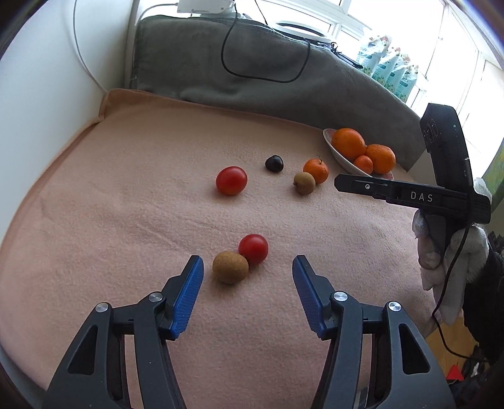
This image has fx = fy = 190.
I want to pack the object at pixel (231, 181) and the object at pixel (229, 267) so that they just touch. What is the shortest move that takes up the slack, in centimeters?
8
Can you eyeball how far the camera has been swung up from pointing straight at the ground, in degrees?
46
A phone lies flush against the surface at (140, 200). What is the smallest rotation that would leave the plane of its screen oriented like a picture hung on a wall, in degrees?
90
